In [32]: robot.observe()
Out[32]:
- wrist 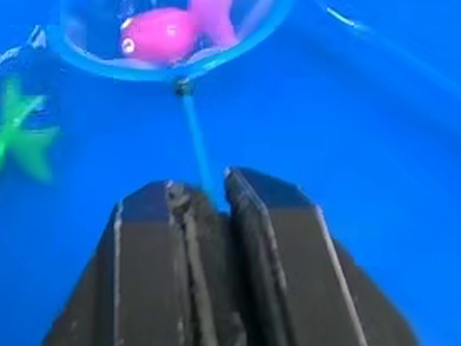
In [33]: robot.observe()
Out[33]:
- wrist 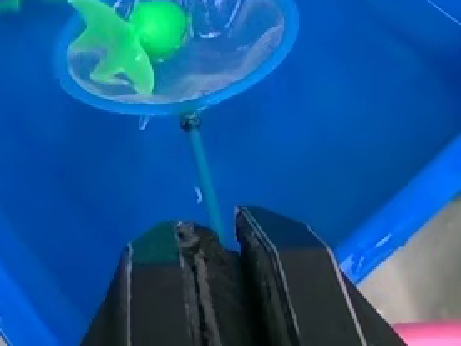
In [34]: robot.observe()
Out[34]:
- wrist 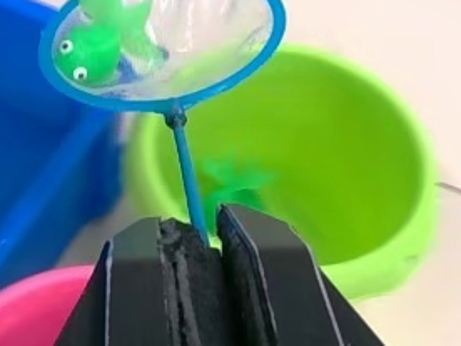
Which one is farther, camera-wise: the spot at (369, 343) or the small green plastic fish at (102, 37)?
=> The small green plastic fish at (102, 37).
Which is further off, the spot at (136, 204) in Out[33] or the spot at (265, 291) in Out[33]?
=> The spot at (136, 204) in Out[33].
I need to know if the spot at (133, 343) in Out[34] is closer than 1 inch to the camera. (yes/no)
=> No.
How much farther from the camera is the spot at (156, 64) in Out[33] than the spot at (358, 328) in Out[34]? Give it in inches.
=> 5.7 inches.
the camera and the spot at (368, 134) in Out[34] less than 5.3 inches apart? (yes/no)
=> No.
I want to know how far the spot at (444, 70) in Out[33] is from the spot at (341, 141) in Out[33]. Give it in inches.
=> About 1.8 inches.
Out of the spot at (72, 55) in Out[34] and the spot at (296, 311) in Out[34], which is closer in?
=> The spot at (296, 311) in Out[34].
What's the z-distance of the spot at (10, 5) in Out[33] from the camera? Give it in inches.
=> About 10.1 inches.
